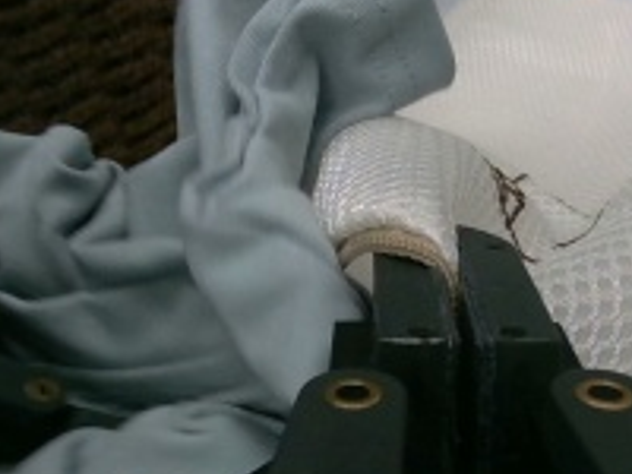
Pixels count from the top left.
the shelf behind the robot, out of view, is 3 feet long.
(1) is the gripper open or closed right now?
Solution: nearly closed
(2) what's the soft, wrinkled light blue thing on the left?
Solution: a piece of cloth, maybe clothing
(3) Which one's nearer, point (23, 67) or point (428, 295)?
Solution: Point (428, 295)
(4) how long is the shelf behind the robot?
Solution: 3 feet
(5) hey which is further back, point (611, 115) or the garment at (235, 225)
Solution: Point (611, 115)
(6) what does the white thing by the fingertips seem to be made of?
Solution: mesh fabric
